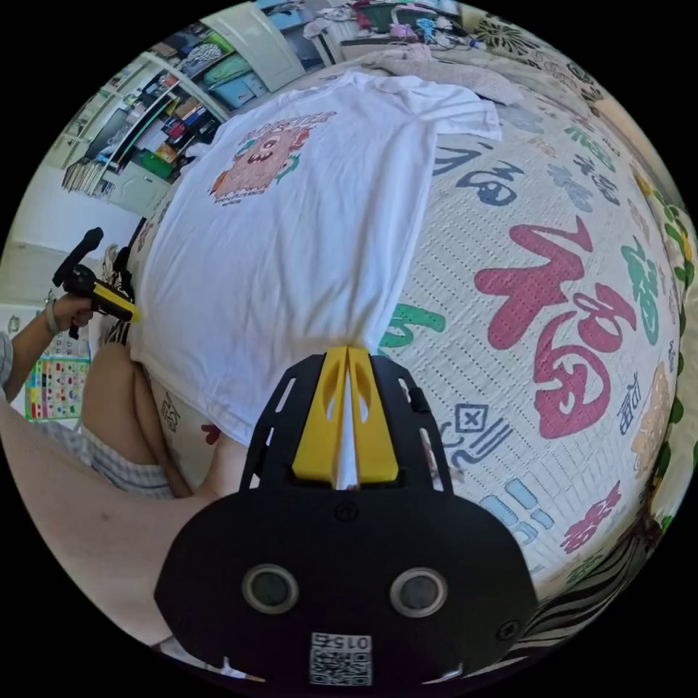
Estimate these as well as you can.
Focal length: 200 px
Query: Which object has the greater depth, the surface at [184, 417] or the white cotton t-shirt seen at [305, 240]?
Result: The surface at [184, 417].
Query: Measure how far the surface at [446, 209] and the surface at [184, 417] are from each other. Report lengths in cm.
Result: 41.1 cm.
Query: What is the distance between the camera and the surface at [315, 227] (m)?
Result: 0.166 m.
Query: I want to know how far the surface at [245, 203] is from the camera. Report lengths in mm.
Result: 197 mm.
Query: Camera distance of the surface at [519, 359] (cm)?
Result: 11.9 cm.
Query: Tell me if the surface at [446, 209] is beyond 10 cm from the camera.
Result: Yep.
